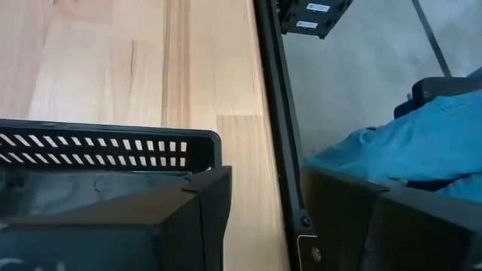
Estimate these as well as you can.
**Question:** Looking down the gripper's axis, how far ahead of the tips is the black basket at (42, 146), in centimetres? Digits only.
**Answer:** 6.2

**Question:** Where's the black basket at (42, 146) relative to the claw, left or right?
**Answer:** left

